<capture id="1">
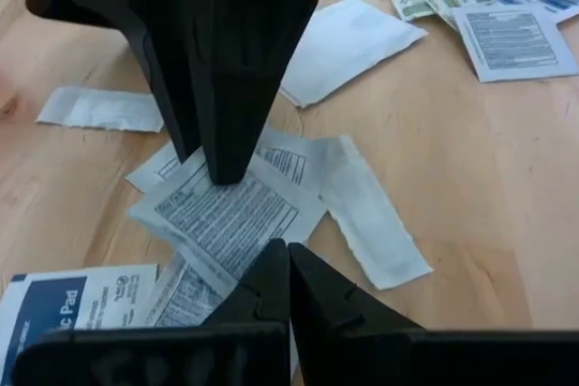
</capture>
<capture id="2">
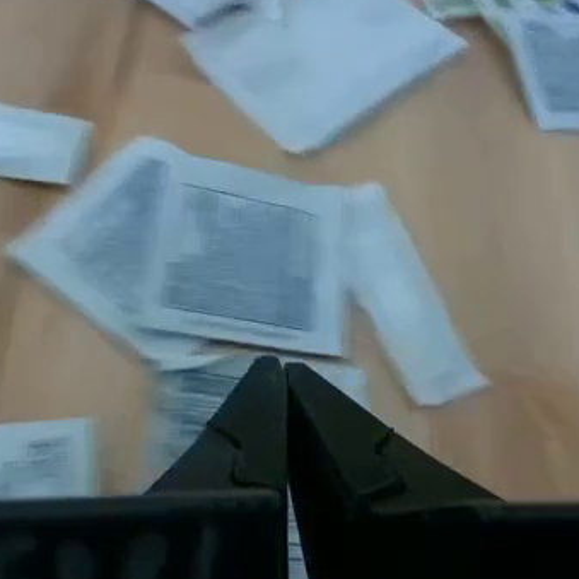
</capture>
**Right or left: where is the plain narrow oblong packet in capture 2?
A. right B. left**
A

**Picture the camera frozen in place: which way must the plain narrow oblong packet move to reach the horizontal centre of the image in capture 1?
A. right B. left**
B

